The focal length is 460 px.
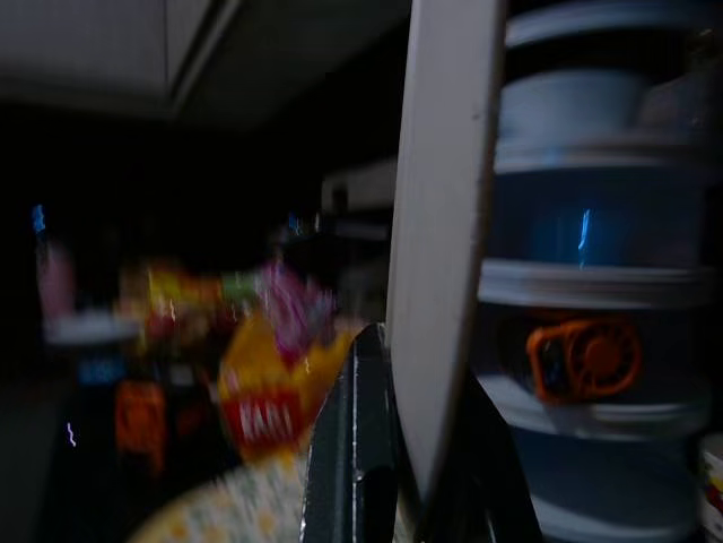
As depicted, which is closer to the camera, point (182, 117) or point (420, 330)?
point (420, 330)

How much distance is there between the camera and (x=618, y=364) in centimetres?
36.1

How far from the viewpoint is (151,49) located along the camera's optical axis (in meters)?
0.845

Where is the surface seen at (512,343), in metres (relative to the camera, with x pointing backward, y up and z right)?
(-0.397, -0.072, 0.131)

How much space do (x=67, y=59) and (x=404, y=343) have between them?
1059mm

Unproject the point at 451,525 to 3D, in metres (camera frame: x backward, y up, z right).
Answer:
(-0.064, -0.038, 0.013)

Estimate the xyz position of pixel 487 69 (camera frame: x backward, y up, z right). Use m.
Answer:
(-0.057, 0.024, 0.016)

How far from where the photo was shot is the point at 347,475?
0.064m

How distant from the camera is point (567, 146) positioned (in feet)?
1.182

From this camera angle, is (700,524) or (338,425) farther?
(700,524)

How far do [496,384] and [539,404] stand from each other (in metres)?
0.043

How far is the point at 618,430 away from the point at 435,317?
0.360m

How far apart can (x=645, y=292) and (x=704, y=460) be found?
0.153m

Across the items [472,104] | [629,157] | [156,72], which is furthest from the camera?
[156,72]

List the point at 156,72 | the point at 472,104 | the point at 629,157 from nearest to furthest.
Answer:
the point at 472,104
the point at 629,157
the point at 156,72

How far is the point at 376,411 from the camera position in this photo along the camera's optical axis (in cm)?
7.1

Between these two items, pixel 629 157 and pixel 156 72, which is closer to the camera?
pixel 629 157

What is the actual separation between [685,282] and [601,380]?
100mm

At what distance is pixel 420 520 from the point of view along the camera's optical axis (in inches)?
2.58

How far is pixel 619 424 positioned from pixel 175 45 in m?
0.889

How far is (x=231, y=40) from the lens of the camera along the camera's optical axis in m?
0.695

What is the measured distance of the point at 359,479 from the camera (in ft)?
0.206

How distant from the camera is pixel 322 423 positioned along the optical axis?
0.073 metres
